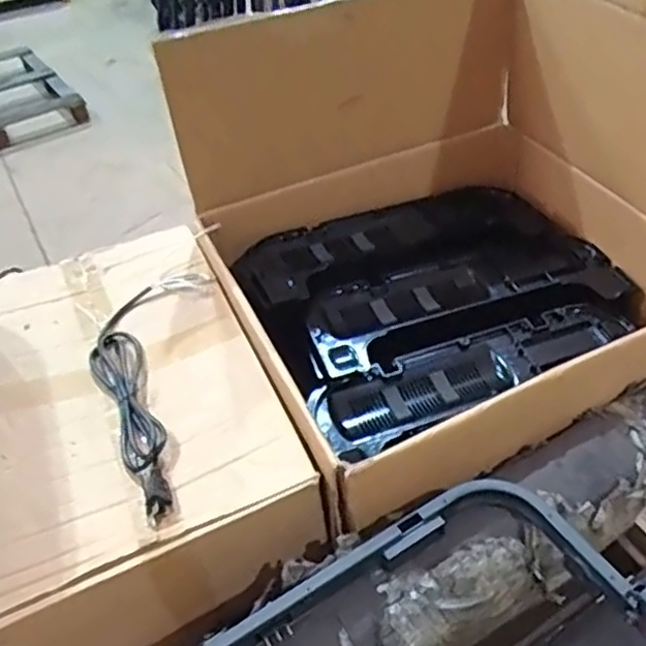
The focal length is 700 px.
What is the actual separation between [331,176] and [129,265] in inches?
13.25

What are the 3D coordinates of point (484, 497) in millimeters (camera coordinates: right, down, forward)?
(168, 181, 712)

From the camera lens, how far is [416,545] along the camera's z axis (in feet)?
2.268

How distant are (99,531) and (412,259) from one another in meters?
0.589

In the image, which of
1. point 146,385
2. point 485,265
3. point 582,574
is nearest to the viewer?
point 582,574

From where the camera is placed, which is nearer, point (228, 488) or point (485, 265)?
point (228, 488)

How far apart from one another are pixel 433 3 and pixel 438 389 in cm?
55.6

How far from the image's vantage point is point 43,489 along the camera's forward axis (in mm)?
770

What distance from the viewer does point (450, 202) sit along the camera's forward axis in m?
1.158

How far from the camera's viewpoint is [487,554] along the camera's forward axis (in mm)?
686

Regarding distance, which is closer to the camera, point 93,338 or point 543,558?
point 543,558

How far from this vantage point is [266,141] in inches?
40.81

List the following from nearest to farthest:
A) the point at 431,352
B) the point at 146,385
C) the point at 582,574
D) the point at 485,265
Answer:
the point at 582,574 < the point at 146,385 < the point at 431,352 < the point at 485,265

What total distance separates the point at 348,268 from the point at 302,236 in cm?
10.3

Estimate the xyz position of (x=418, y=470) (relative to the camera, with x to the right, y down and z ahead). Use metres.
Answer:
(0.103, 0.159, 0.747)

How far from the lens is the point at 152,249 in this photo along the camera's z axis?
106.4cm

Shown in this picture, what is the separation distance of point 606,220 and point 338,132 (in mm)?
433

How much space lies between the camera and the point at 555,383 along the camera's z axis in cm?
76.6

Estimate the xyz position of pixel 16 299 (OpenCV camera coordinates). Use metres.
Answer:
(-0.428, -0.034, 1.017)

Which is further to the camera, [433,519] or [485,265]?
[485,265]

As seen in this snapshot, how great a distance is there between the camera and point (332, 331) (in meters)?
0.969

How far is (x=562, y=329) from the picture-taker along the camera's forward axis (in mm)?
976

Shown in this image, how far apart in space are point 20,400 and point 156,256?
0.296 meters
